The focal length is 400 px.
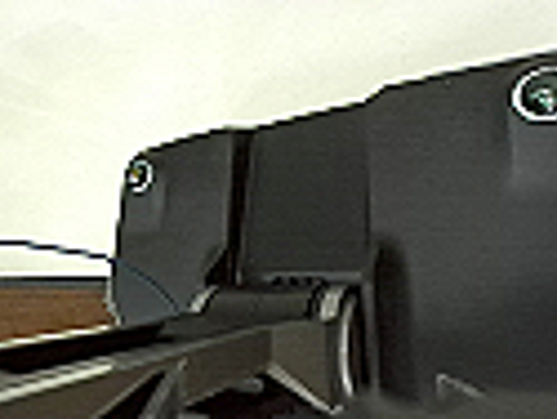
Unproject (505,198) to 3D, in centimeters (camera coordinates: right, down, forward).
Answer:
(22.1, -1.1, 41.1)

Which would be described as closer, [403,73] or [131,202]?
[131,202]

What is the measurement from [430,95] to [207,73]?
25.28 inches

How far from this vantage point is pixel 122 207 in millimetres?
640

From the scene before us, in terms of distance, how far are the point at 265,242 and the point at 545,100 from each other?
1.131ft

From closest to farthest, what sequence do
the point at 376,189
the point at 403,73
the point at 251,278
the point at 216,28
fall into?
the point at 376,189, the point at 251,278, the point at 403,73, the point at 216,28

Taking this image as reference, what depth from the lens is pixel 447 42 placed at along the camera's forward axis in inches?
28.95

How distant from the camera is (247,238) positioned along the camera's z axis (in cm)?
56.2

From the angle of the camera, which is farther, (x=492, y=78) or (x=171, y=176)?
(x=171, y=176)

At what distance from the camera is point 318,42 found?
0.84m

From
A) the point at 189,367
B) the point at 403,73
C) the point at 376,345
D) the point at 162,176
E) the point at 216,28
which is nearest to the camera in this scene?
the point at 189,367

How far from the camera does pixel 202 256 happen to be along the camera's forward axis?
21.78 inches

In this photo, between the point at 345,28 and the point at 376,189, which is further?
the point at 345,28

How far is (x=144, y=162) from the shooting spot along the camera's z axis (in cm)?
63.4

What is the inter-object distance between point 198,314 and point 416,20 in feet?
2.22

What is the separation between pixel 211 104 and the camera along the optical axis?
0.94 metres

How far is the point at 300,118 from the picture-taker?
0.59 metres

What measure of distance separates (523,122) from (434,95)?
0.09 meters

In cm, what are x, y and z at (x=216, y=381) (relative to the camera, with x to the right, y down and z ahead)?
(-4.0, 11.0, 25.5)

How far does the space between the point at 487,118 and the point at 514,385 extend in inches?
10.16

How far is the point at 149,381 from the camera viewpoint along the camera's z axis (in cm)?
18.7

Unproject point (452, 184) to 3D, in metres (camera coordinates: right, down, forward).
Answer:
(0.179, -0.025, 0.431)

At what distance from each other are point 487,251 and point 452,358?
0.11m
